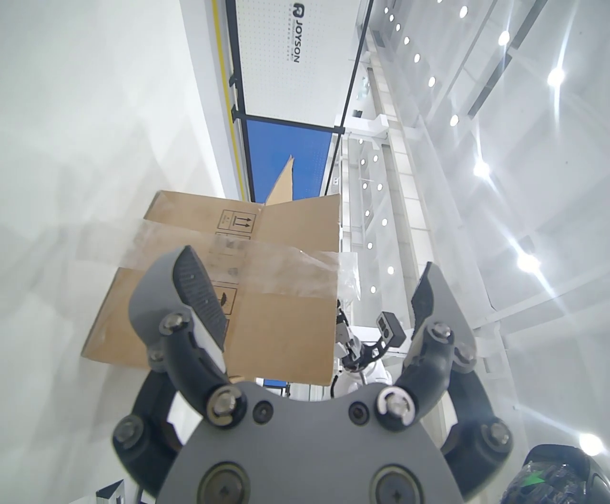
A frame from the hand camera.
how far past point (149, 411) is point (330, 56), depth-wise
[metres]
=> 1.77
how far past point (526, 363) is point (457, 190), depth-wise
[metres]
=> 1.79
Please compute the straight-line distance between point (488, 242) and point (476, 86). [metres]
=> 3.59
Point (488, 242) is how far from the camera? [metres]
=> 4.99
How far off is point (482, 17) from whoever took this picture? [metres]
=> 4.38
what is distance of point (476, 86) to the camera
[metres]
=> 4.89
